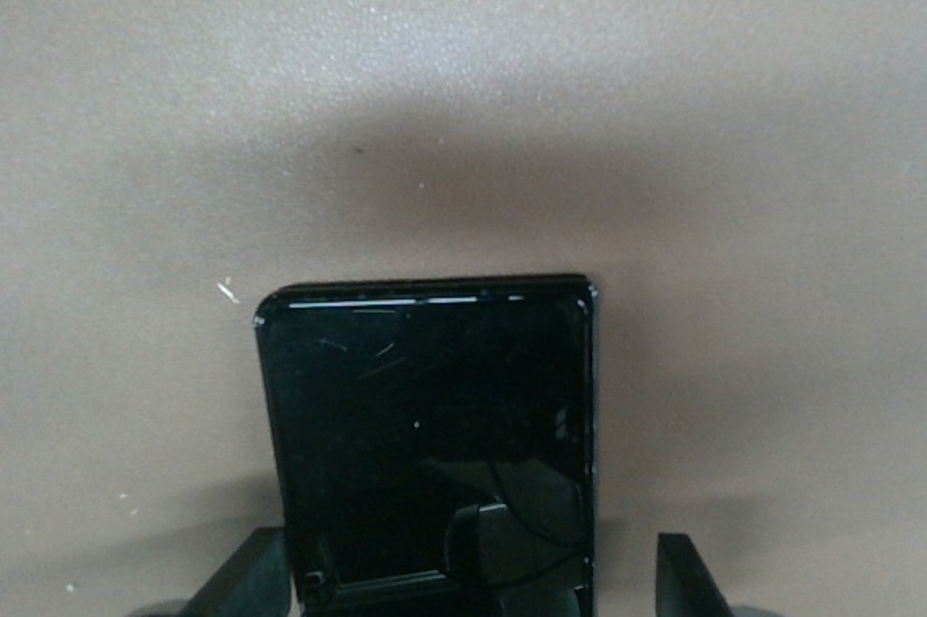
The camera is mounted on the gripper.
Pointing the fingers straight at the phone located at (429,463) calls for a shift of 1.0 cm to the left and 3.1 cm up.
